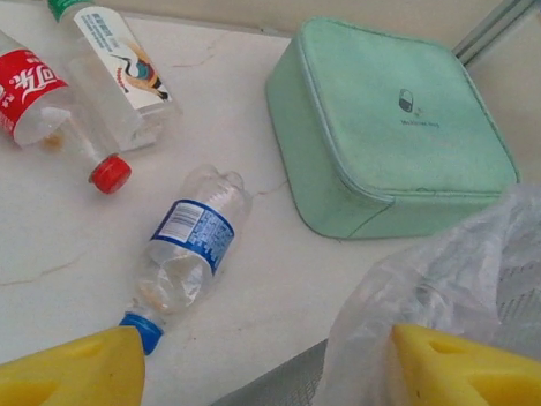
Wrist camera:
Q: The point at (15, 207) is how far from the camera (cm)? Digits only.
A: 34.9
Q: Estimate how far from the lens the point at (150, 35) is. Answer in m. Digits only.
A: 0.497
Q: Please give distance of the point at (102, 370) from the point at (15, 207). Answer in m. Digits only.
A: 0.325
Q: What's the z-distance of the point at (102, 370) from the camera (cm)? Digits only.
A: 7.4
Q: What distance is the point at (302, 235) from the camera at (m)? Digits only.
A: 0.461
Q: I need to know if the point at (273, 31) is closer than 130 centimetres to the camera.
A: Yes.
